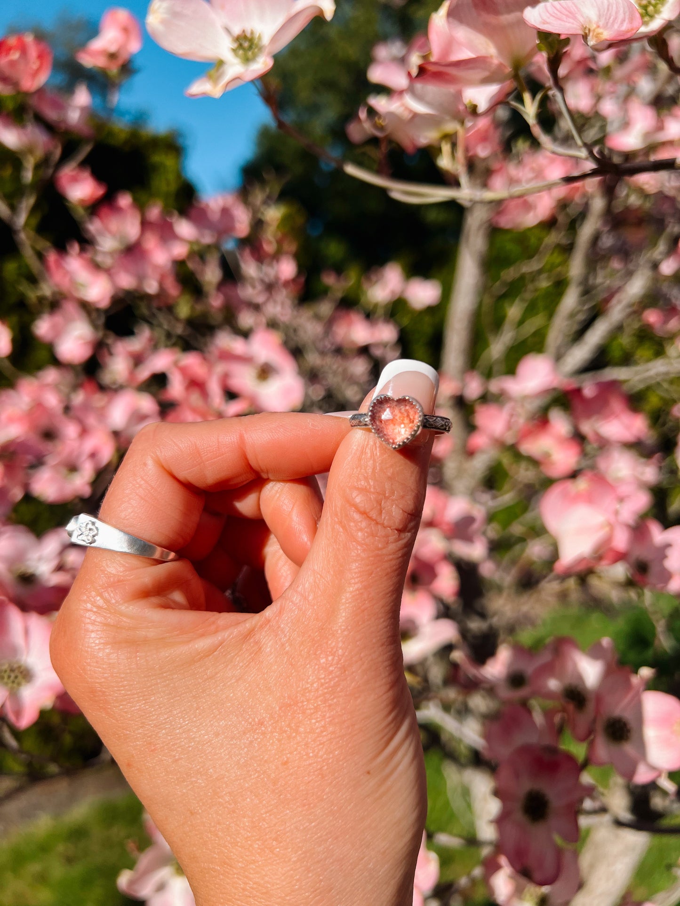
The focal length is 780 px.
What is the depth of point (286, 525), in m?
0.175
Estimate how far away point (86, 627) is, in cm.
14.1
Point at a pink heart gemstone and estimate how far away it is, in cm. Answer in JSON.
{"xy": [395, 420], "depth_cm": 12.9}
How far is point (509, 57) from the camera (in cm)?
13.3
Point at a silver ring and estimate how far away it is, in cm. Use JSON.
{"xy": [112, 539], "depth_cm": 15.0}
